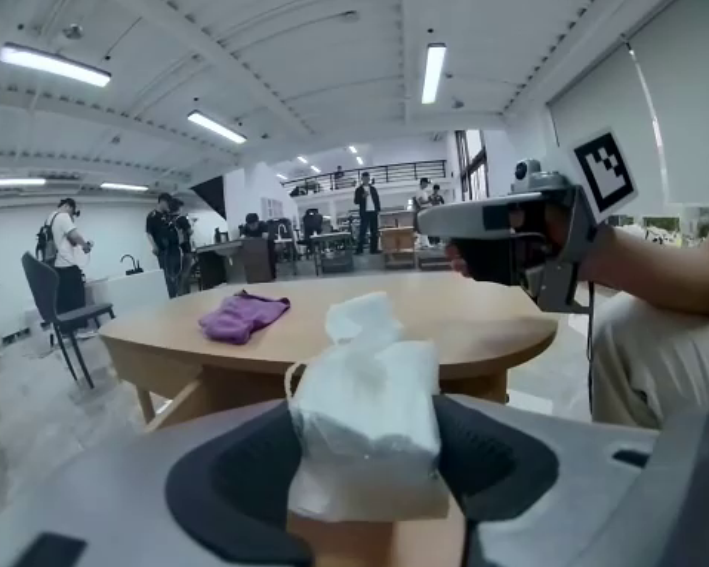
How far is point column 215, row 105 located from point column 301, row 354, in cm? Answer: around 407.8 cm
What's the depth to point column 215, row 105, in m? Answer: around 2.521 m
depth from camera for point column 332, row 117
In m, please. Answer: around 3.538 m
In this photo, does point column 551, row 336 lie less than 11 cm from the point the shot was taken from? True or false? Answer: false
